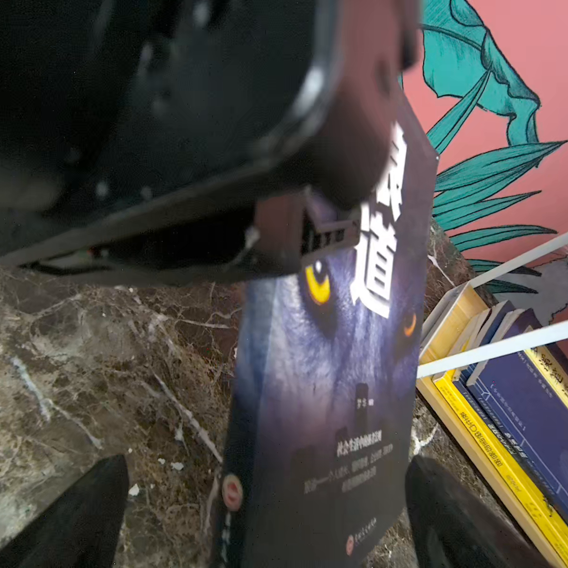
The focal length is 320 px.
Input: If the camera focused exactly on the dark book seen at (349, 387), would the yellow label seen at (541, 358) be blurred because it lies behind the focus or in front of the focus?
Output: behind the focus
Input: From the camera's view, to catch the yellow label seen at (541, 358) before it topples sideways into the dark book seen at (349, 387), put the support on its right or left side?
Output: left
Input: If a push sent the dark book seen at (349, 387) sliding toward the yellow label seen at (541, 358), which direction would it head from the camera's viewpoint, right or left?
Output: right
